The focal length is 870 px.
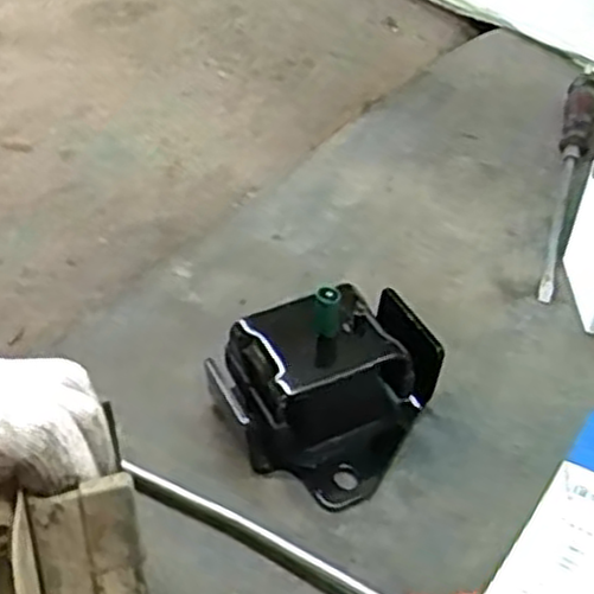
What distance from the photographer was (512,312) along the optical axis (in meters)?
0.51

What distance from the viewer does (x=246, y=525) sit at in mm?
395

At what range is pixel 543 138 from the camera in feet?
2.10

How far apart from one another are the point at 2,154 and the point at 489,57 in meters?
0.42

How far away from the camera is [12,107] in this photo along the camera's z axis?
70.5 centimetres

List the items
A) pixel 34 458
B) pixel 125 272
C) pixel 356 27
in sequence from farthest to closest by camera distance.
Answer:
pixel 356 27, pixel 125 272, pixel 34 458

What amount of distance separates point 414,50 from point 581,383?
0.44 m

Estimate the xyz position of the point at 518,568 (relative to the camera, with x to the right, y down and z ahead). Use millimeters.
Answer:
(95, 116, 375)

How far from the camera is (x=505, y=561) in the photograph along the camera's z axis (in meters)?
0.38

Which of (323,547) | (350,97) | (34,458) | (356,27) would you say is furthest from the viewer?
(356,27)

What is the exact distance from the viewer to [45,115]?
0.70m

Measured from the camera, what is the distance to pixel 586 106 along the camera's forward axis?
0.64 metres

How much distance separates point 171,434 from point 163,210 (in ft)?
0.69

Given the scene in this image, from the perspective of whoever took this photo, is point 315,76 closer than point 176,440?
No

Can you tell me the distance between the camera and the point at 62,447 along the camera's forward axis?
0.29 metres

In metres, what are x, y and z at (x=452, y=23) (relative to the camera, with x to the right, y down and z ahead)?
(0.153, -0.269, 0.842)

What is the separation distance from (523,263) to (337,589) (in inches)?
10.06

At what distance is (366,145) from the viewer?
0.63 metres

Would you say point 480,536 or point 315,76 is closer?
point 480,536

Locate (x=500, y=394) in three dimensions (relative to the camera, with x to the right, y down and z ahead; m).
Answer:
(0.109, 0.052, 0.466)

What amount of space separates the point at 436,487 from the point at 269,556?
0.290 feet

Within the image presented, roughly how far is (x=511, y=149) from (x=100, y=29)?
435 millimetres
